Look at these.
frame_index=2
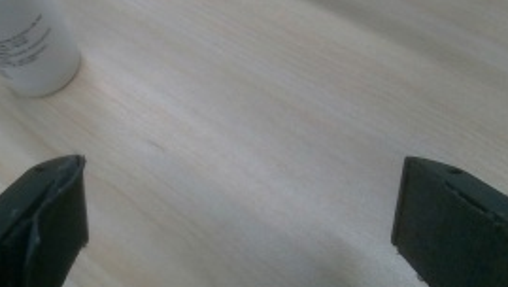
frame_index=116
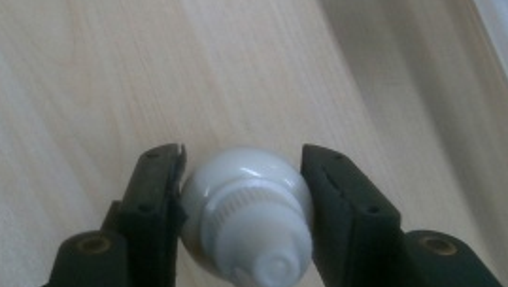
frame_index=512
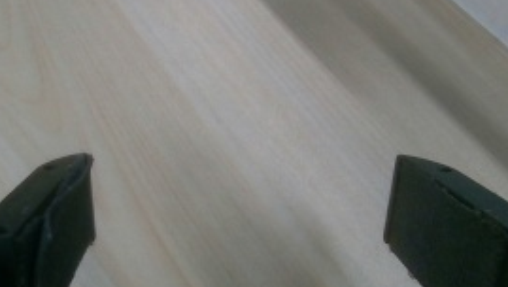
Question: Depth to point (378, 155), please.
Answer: Around 14.8 cm.

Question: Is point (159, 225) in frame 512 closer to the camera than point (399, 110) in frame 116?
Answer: Yes.

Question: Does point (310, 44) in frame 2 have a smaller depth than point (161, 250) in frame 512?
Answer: No.

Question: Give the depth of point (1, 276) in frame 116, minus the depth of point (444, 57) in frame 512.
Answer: -2.6 cm.

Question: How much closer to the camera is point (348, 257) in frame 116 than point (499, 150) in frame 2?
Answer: 7.2 cm.

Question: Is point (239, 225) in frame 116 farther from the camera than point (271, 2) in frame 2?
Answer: No.

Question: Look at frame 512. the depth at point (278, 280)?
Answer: Around 13.3 cm.

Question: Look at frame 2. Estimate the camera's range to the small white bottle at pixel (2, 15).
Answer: Around 11.3 cm.

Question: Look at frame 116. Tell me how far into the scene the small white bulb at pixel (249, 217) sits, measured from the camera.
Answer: Around 7.6 cm.

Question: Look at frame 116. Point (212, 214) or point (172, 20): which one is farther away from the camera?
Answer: Point (172, 20).

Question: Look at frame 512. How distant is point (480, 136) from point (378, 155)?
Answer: Around 3.6 cm.

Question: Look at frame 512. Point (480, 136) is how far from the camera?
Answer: Around 15.3 cm.

